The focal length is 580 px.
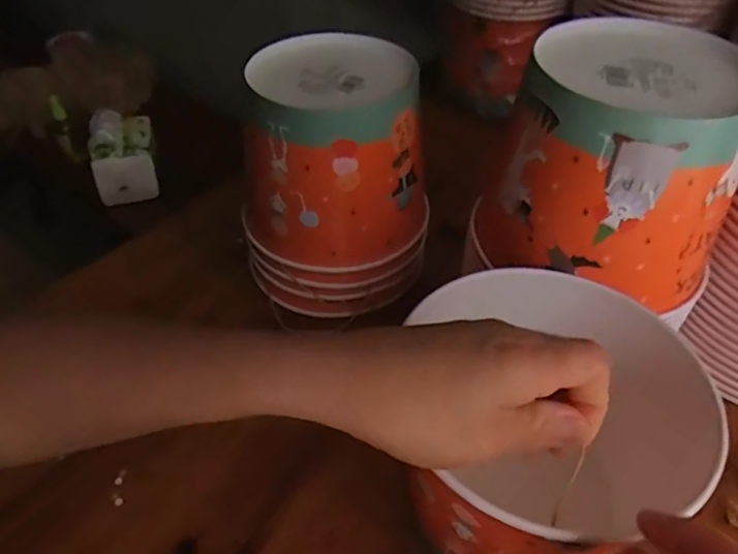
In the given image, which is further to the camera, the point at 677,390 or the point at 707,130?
the point at 677,390

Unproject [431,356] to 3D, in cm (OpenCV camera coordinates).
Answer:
(2.5, 3.2, 23.2)

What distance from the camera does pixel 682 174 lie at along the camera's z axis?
307 mm

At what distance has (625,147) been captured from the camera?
0.303m

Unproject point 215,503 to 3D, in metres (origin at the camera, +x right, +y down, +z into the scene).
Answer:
(-0.101, 0.149, 0.380)

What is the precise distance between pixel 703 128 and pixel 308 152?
0.241 meters

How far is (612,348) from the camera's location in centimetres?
36.0

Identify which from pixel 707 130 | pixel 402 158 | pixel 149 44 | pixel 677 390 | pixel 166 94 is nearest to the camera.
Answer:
pixel 707 130

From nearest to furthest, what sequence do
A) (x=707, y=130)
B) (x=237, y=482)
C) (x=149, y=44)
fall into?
(x=707, y=130), (x=237, y=482), (x=149, y=44)

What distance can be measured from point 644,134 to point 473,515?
20.8cm

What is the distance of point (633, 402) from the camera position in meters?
0.360

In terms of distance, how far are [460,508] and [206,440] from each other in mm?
206

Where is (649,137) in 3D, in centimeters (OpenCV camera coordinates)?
(14.3, -7.1, 29.6)

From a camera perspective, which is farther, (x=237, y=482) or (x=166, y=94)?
(x=166, y=94)

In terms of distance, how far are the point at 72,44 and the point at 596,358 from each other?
1.113 meters

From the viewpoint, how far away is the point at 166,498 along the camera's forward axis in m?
0.386

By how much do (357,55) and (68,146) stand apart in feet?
2.499

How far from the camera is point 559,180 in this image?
0.333 m

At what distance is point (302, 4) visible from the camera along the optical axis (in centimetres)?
128.9

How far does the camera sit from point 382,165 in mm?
430

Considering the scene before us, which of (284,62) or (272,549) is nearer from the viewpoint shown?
(272,549)

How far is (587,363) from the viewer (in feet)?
0.805

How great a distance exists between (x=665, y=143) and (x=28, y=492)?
0.445 meters
